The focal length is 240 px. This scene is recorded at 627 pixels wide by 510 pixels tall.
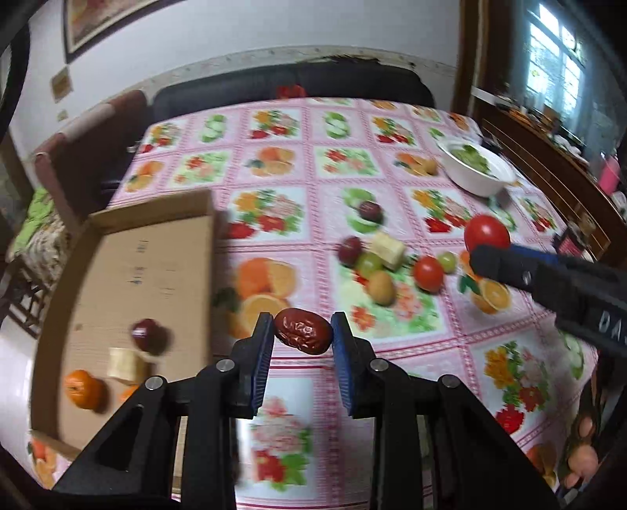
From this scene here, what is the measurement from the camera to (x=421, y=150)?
41.3 cm

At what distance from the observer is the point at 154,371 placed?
6.24 inches

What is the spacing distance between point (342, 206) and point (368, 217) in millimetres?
39

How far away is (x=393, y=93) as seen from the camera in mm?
1170

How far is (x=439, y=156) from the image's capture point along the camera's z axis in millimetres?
403

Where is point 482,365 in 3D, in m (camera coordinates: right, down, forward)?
(0.162, 0.097, 0.155)

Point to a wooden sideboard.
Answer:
[549,165]

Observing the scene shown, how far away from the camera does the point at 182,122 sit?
42.5 centimetres

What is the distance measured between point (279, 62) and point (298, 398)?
1.748 meters

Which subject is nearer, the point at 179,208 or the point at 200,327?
the point at 200,327

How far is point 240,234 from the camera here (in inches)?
10.70

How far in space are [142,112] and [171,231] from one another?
167.7cm

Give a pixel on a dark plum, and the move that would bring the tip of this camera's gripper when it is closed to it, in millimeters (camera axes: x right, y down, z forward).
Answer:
(147,334), offset (-125, 28, 30)

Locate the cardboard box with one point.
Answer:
[149,271]

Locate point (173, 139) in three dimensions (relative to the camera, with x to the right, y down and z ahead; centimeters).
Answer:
(-26.4, -24.3, 40.7)

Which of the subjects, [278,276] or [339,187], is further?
[339,187]

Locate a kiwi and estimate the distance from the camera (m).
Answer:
(382, 287), 0.197 m

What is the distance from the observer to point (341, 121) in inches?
17.06

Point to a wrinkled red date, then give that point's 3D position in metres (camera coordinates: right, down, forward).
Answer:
[303,332], at (0.001, 0.035, 0.111)

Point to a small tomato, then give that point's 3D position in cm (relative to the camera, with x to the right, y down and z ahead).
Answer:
[428,273], at (11.5, 1.4, 19.8)

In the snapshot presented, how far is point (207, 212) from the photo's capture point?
0.287 m

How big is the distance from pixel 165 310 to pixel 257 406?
17.1 cm

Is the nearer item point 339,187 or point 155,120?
point 339,187
